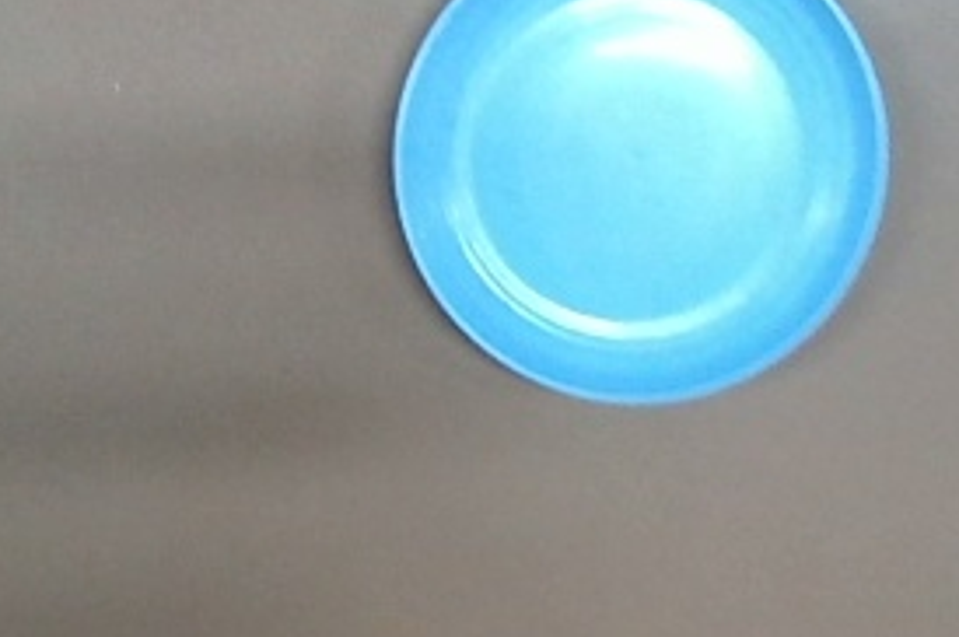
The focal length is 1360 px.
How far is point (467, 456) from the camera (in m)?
0.599
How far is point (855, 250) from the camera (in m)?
0.558
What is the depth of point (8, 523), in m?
0.609
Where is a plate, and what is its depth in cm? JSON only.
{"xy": [642, 155], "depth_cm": 55.6}
